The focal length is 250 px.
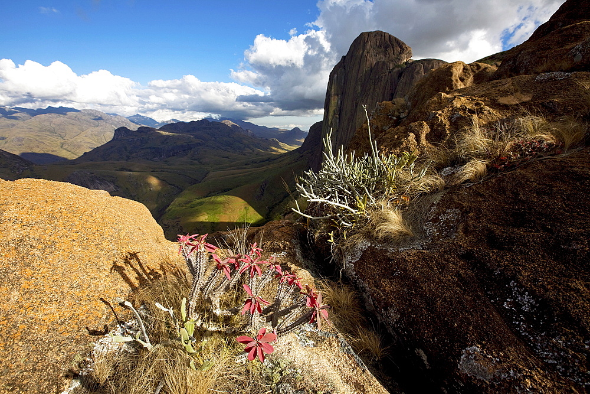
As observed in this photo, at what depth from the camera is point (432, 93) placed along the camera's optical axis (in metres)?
7.61

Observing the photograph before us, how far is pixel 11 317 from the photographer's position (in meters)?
2.34

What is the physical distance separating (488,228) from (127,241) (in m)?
4.74

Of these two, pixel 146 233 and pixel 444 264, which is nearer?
pixel 444 264

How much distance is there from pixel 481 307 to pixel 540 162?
2.61 m

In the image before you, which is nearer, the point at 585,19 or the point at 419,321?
the point at 419,321

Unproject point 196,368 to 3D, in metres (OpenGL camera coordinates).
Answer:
(-0.84, -1.45, -2.09)

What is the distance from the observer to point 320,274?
13.1ft

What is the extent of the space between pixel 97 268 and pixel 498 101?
7.64 metres

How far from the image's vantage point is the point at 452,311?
240 centimetres

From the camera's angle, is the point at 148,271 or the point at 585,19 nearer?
the point at 148,271

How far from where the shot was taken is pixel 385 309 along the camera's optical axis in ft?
9.21

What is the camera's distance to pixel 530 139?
156 inches

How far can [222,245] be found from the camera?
15.7 feet

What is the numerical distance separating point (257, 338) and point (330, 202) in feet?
7.12

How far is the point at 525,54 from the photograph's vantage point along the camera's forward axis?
646cm

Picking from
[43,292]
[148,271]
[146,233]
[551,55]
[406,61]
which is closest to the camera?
[43,292]

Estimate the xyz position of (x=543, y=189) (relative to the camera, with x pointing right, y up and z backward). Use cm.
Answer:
(305, 9, -304)

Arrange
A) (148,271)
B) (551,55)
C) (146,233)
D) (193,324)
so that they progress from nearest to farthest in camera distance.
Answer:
1. (193,324)
2. (148,271)
3. (146,233)
4. (551,55)

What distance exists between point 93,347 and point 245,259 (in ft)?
5.80

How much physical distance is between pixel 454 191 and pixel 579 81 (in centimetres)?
386

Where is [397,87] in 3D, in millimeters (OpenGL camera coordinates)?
(27537, 29362, -66625)

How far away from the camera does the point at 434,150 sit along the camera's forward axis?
4941 mm
